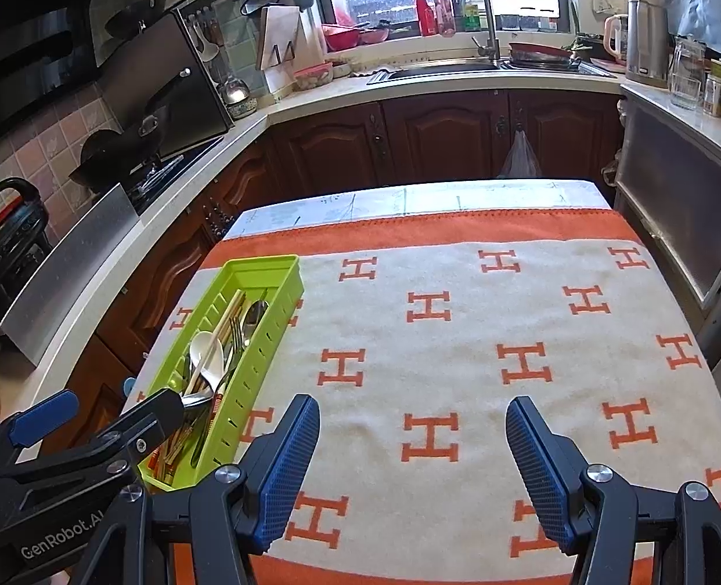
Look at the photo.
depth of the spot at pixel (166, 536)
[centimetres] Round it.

Approximately 6 cm.

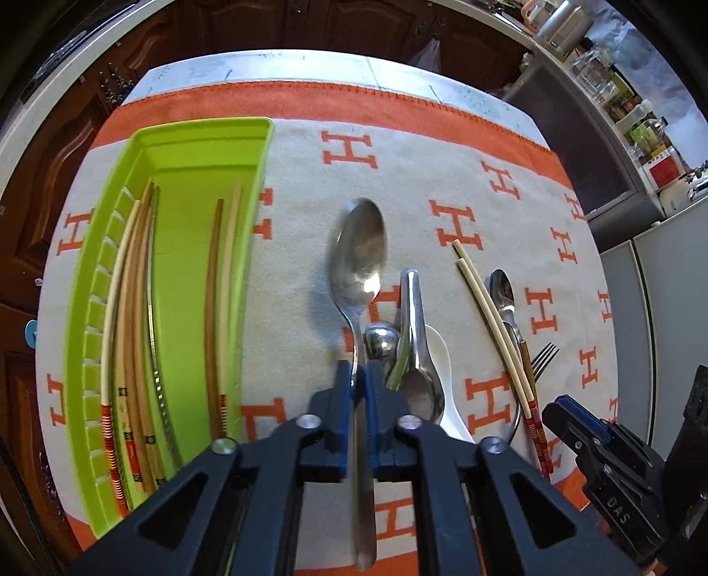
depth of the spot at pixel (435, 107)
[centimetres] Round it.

Approximately 26 cm.

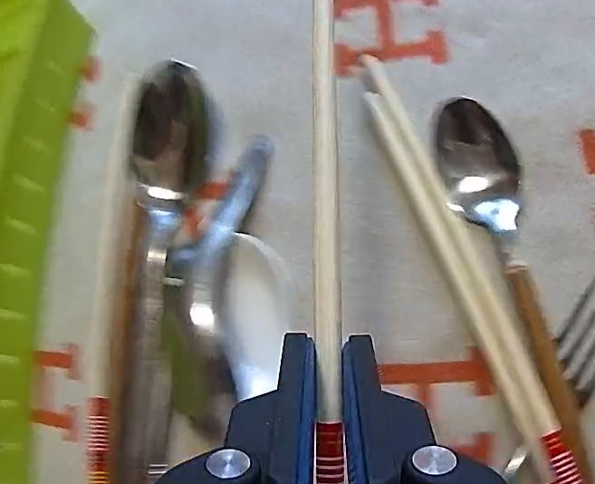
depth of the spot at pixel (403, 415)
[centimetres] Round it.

Approximately 9 cm.

